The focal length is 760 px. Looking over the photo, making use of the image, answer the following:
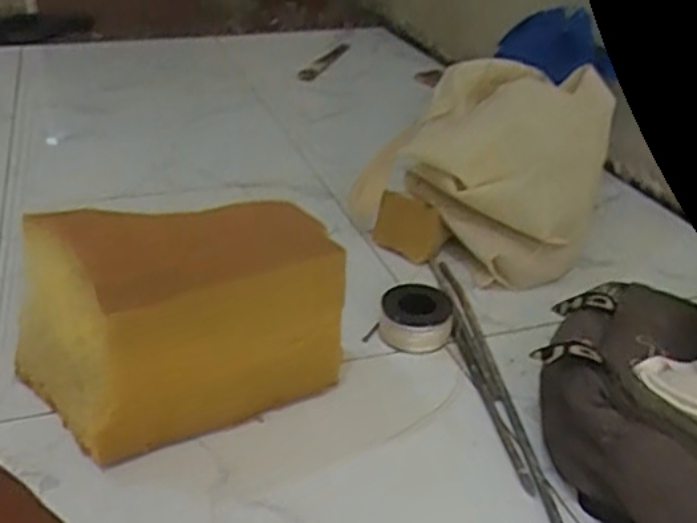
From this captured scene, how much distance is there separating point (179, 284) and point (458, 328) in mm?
350

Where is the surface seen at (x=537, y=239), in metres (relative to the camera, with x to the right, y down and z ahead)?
(0.235, -0.027, 0.950)

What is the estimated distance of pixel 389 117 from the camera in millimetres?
1495

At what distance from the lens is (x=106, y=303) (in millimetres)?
624

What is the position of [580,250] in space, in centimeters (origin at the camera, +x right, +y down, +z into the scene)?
(30.6, -1.5, 100.7)

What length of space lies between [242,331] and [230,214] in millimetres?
121

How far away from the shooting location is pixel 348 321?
3.621 feet

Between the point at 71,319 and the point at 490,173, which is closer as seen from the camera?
the point at 71,319

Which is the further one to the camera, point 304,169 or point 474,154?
point 304,169

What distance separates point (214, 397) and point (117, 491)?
0.12m

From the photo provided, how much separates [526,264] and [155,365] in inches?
19.62

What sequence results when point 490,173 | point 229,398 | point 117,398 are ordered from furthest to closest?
point 490,173, point 229,398, point 117,398

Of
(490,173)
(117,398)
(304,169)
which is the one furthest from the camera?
(304,169)

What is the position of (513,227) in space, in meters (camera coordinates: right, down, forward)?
(0.205, -0.042, 0.952)

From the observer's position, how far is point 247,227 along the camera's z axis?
0.71 metres

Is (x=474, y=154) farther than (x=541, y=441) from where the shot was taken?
Yes

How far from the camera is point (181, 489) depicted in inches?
26.57

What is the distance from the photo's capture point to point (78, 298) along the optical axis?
0.67 m

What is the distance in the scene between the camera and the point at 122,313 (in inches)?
24.68

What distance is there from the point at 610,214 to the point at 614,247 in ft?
0.34

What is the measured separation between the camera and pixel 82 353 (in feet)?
2.24

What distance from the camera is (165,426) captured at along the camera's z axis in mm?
705

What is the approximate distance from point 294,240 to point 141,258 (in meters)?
0.14
